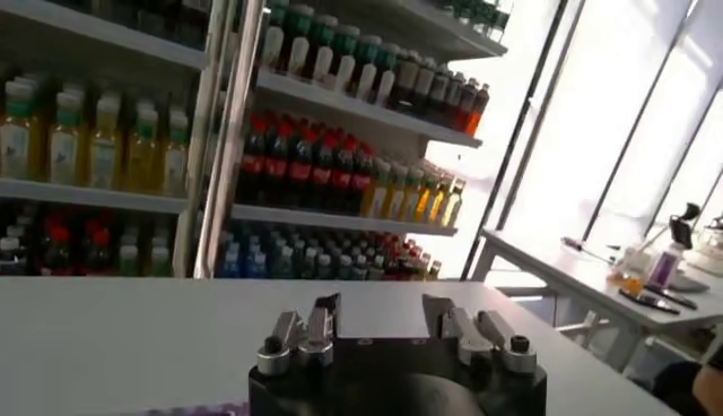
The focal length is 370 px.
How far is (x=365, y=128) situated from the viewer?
154.3 cm

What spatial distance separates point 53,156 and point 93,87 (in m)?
0.242

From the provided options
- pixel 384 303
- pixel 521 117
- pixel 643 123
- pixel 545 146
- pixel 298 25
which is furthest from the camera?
pixel 643 123

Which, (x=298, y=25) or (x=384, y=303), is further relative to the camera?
(x=298, y=25)

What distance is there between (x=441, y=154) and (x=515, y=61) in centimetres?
101.7

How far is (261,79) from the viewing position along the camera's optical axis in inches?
36.86

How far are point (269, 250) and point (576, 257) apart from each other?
3.573 feet

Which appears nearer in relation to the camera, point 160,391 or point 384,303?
point 160,391

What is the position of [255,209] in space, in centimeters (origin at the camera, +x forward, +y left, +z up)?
(103.3, 29.3, 1.2)

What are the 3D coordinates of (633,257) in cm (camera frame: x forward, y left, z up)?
(119.4, -87.8, -13.9)

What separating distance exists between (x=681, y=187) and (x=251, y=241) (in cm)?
443.2

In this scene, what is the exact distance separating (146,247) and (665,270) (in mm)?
1573

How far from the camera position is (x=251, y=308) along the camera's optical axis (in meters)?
0.464

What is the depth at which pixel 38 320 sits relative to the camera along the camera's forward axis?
1.133 feet

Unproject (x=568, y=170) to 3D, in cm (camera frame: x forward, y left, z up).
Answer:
(283.4, -158.5, 33.6)

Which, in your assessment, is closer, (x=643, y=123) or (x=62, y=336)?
(x=62, y=336)

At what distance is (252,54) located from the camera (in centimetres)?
80.8

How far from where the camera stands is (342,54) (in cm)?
107.5

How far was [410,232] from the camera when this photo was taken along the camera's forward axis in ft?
4.403

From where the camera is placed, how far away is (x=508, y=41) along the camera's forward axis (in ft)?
6.881

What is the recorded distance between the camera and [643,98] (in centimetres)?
297.9

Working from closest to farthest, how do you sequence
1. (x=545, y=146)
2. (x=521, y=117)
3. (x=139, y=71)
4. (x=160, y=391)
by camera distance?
1. (x=160, y=391)
2. (x=139, y=71)
3. (x=521, y=117)
4. (x=545, y=146)

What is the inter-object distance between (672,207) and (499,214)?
253.2cm
